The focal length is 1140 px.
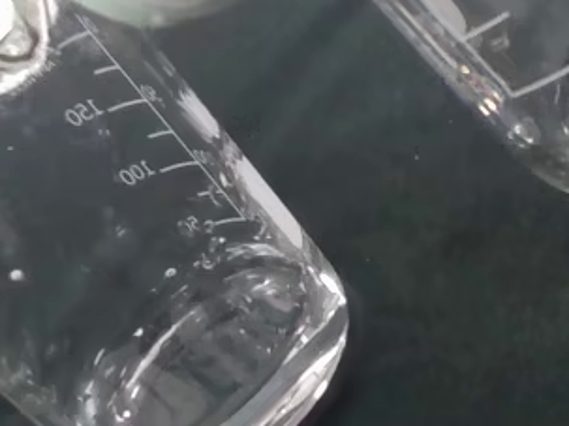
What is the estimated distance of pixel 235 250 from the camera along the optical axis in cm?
21.5

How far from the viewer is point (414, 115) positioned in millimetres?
285

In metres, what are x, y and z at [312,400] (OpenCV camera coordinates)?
(0.005, 0.036, 0.220)

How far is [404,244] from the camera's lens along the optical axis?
0.24 metres

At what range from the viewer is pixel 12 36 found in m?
0.18

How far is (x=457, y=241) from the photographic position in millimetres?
235

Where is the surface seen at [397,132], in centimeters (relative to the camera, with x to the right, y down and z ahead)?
(2.8, -2.0, 28.3)

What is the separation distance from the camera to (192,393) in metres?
0.21

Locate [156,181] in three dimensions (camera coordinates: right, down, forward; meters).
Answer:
(-0.022, -0.005, 0.202)

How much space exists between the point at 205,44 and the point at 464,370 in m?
0.23

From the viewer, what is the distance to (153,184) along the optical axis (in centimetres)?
20.2

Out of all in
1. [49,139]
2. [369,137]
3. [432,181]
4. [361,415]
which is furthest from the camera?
[369,137]

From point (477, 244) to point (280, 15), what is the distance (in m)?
0.17

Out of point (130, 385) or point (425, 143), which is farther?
point (425, 143)

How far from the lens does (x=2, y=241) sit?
0.19 meters

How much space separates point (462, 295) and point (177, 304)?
5.5 centimetres

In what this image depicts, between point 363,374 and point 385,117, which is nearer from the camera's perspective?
point 363,374

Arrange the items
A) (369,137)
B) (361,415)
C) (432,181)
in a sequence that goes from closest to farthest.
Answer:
(361,415)
(432,181)
(369,137)

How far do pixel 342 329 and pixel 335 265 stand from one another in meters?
0.03

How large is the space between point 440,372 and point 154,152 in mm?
65

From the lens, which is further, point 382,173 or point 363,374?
point 382,173

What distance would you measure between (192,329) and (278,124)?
121 millimetres

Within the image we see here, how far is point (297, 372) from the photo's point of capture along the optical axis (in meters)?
0.22
